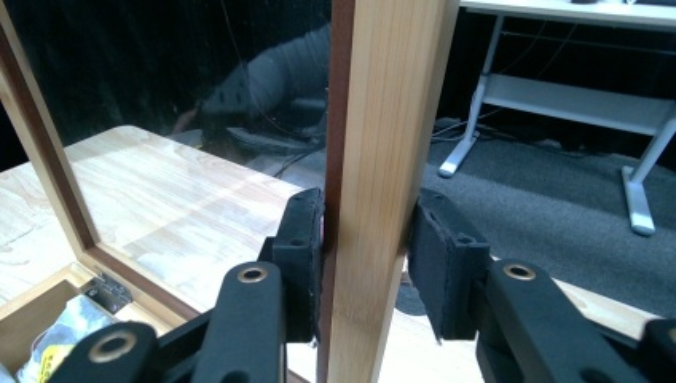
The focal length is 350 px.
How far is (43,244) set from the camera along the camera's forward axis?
35.9cm

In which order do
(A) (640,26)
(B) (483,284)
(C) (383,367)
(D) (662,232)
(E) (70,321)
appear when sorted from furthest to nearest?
(D) (662,232) → (A) (640,26) → (C) (383,367) → (E) (70,321) → (B) (483,284)

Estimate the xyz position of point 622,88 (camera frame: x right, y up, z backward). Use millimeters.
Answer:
(1296, 467, -1563)

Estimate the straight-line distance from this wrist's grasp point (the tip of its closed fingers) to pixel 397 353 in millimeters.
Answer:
206

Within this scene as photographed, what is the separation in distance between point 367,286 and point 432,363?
0.698 ft

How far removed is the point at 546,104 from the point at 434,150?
1.803 feet

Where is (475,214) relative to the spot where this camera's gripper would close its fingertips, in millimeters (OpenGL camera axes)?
(558, -89, -1304)

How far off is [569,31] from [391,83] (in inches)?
75.91

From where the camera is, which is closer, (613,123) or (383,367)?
(383,367)

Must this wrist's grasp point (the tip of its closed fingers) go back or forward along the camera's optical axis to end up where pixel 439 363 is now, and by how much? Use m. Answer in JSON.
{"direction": "forward", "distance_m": 0.156}

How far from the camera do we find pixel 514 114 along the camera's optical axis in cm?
188.2

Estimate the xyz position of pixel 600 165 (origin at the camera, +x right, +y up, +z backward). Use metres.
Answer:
(1.328, 0.132, -1.737)

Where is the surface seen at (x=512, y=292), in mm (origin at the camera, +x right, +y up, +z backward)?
(31, -18, -62)

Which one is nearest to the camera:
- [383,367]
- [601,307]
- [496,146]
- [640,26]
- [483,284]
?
[483,284]

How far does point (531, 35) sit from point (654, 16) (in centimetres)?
59.3

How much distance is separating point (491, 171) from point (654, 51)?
793 millimetres

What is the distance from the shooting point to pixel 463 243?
7.5 centimetres

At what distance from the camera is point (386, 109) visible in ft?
0.25

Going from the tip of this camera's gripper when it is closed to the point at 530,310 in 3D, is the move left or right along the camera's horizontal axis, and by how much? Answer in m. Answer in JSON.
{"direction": "right", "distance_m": 0.023}

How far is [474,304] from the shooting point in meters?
0.07

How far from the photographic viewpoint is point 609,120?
152.6cm

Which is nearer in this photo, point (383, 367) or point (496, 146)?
point (383, 367)

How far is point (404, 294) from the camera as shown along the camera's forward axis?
32.1 centimetres

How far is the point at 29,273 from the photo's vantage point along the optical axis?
32.9cm

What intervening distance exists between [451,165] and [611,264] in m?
0.72

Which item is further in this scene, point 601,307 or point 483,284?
point 601,307

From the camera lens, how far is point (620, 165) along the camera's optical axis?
1.74 meters
